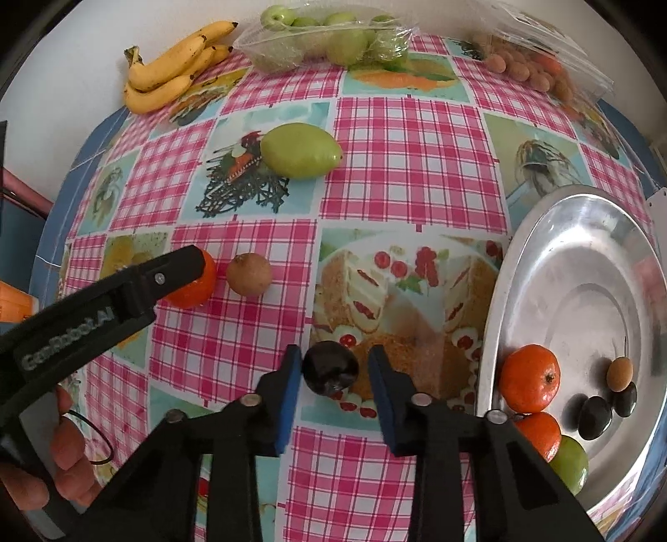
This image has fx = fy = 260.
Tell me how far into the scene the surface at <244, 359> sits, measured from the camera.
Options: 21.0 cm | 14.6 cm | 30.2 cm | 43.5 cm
14.6 cm
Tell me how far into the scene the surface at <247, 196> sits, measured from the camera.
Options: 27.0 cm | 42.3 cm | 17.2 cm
17.2 cm
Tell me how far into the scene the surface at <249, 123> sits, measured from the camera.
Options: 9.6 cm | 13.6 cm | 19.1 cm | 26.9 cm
19.1 cm
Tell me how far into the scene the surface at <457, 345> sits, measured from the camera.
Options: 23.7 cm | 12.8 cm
12.8 cm
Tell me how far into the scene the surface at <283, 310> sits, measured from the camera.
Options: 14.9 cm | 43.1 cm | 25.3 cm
14.9 cm
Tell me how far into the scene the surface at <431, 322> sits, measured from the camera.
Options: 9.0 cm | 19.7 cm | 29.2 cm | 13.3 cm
13.3 cm
